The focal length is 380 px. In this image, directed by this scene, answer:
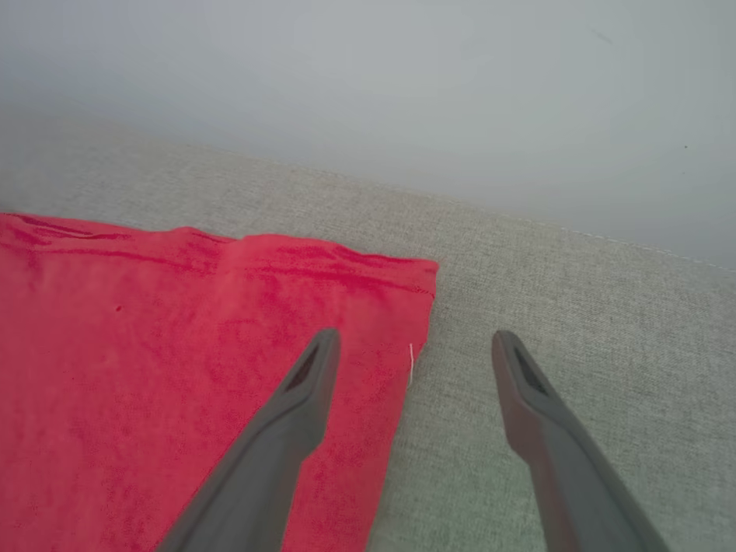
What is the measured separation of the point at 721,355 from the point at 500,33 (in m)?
0.21

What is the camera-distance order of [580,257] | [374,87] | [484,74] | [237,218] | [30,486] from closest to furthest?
[30,486] → [580,257] → [237,218] → [484,74] → [374,87]

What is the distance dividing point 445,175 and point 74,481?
31.4cm

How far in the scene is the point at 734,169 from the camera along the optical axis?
24.8 cm

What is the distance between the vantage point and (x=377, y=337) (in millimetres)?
174

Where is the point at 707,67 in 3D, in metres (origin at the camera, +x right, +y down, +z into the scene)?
(0.199, -0.123, 0.200)

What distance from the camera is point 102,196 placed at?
0.23 metres

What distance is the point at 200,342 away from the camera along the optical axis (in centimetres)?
18.0

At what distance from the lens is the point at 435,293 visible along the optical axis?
0.19 metres

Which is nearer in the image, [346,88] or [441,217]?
[441,217]

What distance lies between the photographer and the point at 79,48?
1.138 feet

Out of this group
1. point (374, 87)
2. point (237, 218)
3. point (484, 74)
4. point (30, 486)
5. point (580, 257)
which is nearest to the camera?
point (30, 486)

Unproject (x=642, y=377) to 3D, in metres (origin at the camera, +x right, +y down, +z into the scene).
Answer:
(0.120, 0.045, 0.157)

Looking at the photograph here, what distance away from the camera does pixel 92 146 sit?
0.26 meters

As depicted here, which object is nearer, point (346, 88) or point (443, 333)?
point (443, 333)

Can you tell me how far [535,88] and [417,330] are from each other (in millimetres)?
190

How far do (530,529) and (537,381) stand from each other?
0.285ft

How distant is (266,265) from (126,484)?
0.10 m

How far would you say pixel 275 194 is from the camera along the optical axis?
0.23m

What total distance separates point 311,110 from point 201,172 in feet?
0.41

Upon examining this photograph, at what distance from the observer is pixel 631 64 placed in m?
0.21

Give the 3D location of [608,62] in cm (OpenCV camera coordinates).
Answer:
(14.7, -13.1, 21.9)
